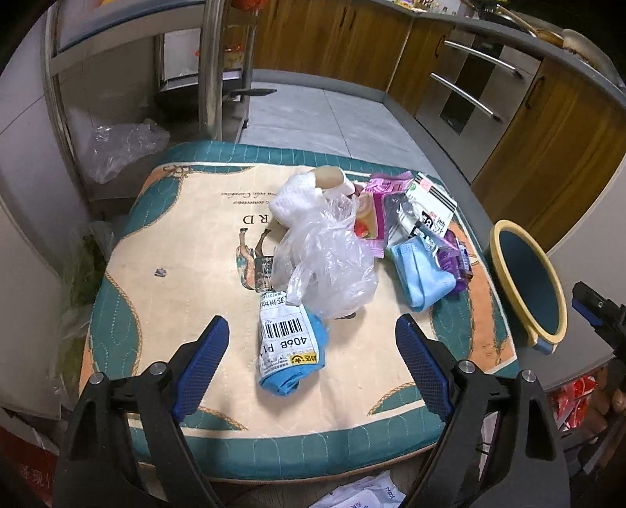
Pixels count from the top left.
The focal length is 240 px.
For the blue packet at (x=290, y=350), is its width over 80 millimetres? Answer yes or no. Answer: no
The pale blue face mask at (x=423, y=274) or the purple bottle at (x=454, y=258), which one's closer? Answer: the pale blue face mask
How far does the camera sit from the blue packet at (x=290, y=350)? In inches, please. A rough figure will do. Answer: about 6 inches
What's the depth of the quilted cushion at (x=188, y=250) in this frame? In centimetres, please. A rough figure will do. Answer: about 23 centimetres
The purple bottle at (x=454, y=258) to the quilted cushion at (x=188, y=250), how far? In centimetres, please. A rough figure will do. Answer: about 30 centimetres
